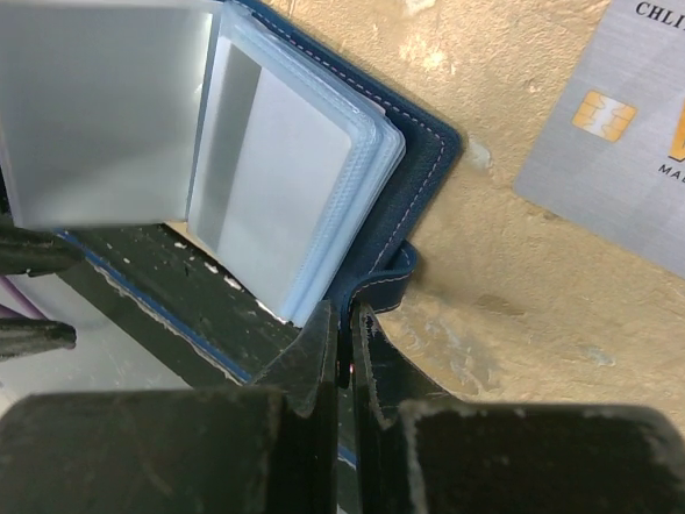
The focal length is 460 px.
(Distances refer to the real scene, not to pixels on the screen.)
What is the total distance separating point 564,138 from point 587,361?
2.71 inches

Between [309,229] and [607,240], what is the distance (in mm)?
85

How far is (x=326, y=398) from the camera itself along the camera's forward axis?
7.6 centimetres

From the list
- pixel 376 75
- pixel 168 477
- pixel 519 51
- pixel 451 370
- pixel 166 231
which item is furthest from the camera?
pixel 166 231

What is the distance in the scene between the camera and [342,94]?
124mm

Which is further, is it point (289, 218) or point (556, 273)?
point (289, 218)

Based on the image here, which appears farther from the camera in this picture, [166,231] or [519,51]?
[166,231]

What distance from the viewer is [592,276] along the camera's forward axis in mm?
122

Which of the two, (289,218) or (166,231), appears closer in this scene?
(289,218)

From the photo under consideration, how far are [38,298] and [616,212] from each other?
397 millimetres

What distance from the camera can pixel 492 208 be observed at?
12.8cm

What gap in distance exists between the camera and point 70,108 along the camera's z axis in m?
0.14

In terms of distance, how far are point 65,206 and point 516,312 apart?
0.16 metres

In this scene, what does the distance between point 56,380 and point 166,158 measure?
408 mm

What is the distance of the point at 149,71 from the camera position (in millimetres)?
142

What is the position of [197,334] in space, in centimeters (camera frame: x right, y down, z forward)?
(-8.1, 4.3, 25.5)

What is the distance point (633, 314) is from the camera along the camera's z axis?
0.12 metres

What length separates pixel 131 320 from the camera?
284 millimetres

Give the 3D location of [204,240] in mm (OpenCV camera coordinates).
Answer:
(-57, -7, 188)

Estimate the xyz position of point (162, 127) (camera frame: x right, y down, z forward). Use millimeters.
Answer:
(-61, -44, 156)

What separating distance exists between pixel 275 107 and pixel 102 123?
0.06 m

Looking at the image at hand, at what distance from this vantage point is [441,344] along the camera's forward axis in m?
0.17

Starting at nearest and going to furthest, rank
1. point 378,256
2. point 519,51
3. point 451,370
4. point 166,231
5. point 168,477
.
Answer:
point 168,477, point 519,51, point 378,256, point 451,370, point 166,231
